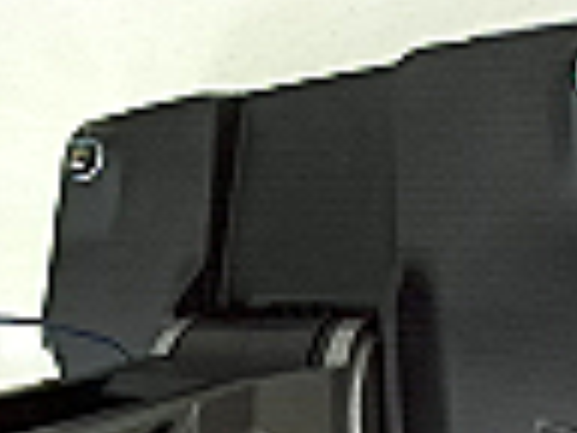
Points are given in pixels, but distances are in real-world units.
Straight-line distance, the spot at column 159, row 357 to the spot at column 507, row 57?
36.0cm
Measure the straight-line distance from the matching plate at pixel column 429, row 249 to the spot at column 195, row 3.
70.4cm
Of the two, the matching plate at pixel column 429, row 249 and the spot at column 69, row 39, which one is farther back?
the spot at column 69, row 39
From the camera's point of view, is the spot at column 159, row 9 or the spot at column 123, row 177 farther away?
the spot at column 159, row 9
